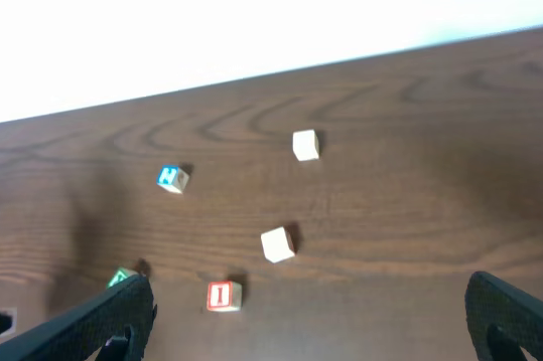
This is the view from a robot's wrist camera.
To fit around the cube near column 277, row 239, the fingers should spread 35 millimetres.
